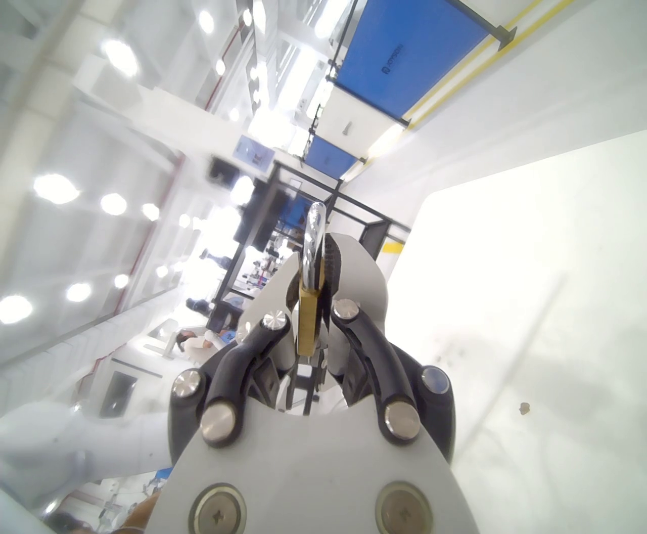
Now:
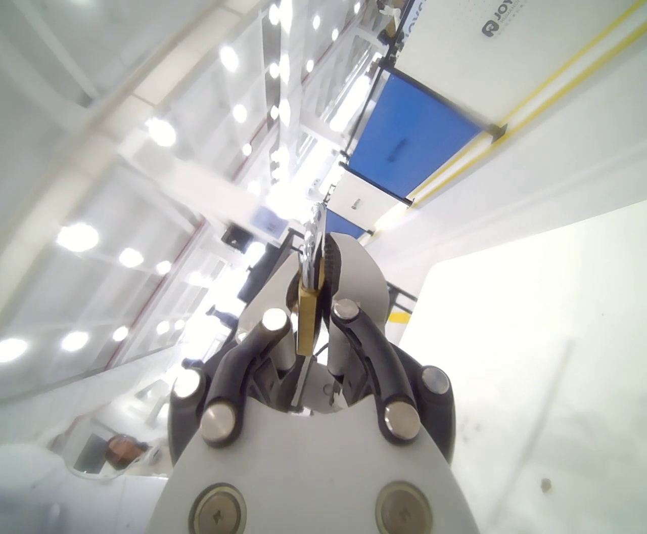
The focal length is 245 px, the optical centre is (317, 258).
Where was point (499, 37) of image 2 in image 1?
out of view
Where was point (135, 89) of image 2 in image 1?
[82, 7]
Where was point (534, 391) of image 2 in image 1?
[520, 322]
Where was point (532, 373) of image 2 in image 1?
[519, 305]
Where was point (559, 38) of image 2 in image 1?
out of view
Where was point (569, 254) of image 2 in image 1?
[575, 182]
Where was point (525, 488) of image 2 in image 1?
[504, 410]
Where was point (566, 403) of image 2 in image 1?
[551, 335]
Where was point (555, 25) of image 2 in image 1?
out of view
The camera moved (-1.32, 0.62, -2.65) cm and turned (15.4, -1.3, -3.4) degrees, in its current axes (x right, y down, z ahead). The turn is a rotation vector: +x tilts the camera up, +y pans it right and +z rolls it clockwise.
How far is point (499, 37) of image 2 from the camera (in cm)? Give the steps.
Same point in image 1: out of view, so can't triangulate
Depth ≈ 152.6 cm
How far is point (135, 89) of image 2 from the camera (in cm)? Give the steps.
Same point in image 1: (82, 7)
Lens distortion: too large to triangulate
Depth ≈ 420.1 cm
